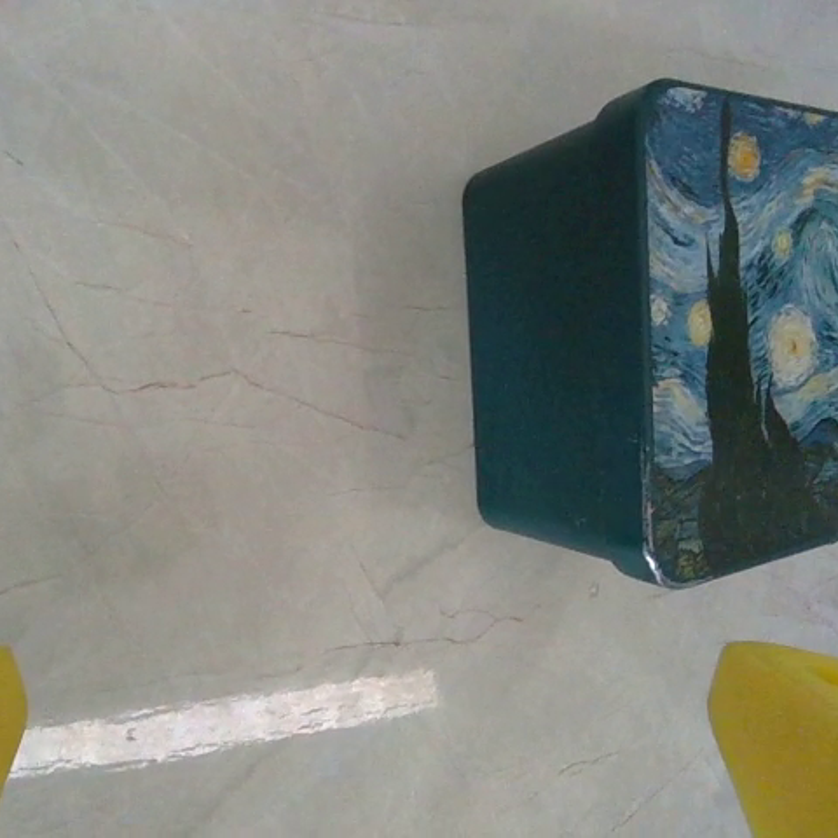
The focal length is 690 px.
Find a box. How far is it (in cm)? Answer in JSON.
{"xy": [697, 269], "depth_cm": 17.4}
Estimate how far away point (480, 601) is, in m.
0.24
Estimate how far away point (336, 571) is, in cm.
21.3
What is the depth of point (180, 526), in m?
0.19
